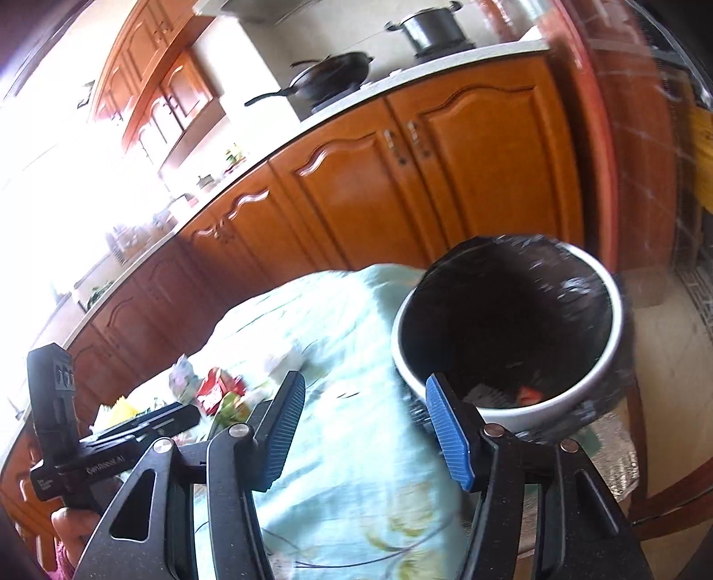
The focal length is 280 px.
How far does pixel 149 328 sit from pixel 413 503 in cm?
152.6

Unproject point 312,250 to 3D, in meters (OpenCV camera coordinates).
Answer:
(-0.192, -0.213, 1.032)

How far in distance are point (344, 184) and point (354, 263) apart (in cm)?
31.1

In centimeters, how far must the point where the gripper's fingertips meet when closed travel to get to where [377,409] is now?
10.4

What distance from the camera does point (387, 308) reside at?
33.1 centimetres

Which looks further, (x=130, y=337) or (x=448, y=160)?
(x=130, y=337)

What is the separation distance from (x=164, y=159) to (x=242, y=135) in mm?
737

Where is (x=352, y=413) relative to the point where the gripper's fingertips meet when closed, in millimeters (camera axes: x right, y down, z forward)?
(-10, 57, 99)

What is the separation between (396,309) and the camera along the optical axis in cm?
33.8

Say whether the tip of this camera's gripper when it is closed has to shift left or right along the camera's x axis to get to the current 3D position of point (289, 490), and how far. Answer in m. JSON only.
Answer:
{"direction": "left", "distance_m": 0.062}

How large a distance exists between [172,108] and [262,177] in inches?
38.04

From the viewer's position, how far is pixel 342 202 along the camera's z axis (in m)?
0.842

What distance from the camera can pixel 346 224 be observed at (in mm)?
899

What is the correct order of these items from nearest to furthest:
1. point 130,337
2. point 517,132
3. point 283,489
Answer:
point 283,489 < point 517,132 < point 130,337

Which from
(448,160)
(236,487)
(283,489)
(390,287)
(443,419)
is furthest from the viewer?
(448,160)

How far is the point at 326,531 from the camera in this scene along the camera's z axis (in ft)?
0.487

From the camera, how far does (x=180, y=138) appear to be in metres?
1.103

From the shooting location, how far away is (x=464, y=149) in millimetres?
597

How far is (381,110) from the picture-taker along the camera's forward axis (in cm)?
59.1

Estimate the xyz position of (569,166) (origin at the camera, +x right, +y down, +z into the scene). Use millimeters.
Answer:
(548, -370, 498)

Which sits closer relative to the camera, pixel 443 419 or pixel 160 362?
pixel 443 419

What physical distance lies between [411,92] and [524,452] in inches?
29.60

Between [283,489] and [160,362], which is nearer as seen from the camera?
[283,489]

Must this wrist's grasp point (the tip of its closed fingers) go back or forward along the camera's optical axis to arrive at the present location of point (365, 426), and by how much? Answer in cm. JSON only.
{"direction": "forward", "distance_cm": 8.3}

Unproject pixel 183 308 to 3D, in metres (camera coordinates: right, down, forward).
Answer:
(-1.011, 0.010, 1.322)

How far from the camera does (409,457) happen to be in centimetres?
17.4

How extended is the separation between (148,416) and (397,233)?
32.09 inches
